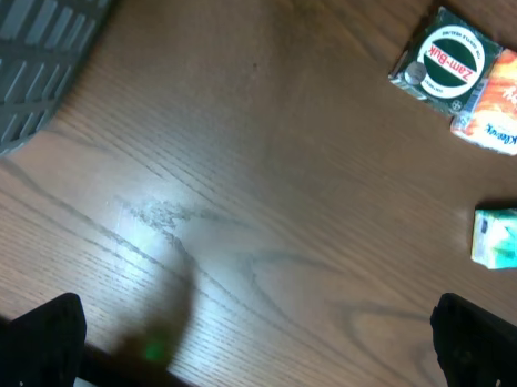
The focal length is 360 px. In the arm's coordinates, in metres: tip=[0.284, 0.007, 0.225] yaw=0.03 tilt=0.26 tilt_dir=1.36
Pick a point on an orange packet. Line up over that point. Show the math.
Orange packet: at (493, 122)
Going straight down, the gripper lands at: (238, 172)
Offset right in the image ≈ 0.209 m
Offset up in the image ≈ 0.047 m
Image right, in the arm's axes = (cos(yaw), sin(yaw)) = (cos(0.03), sin(0.03)) = (1.000, 0.030)
Image up, in the arm's axes = (-sin(yaw), cos(yaw)) = (-0.030, 1.000)
Move = offset right · image right + offset up · image up = 0.209 · (1.000, 0.030) + 0.047 · (-0.030, 1.000) = (0.208, 0.053) m
Goal = tip + move = (0.284, 0.007) + (0.208, 0.053) = (0.492, 0.060) m
Length of the move = √(0.208² + 0.053²) = 0.215 m
Lined up before the move (within 0.02 m)? 0.215 ≥ 0.02, so no
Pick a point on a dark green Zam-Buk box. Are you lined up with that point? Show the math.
Dark green Zam-Buk box: at (446, 60)
Going straight down, the gripper lands at: (238, 172)
Offset right in the image ≈ 0.167 m
Offset up in the image ≈ 0.096 m
Image right, in the arm's axes = (cos(yaw), sin(yaw)) = (cos(0.03), sin(0.03)) = (1.000, 0.030)
Image up, in the arm's axes = (-sin(yaw), cos(yaw)) = (-0.030, 1.000)
Move = offset right · image right + offset up · image up = 0.167 · (1.000, 0.030) + 0.096 · (-0.030, 1.000) = (0.164, 0.101) m
Goal = tip + move = (0.284, 0.007) + (0.164, 0.101) = (0.448, 0.108) m
Length of the move = √(0.164² + 0.101²) = 0.193 m
Lined up (within 0.02 m)? 0.193 ≥ 0.02, so no
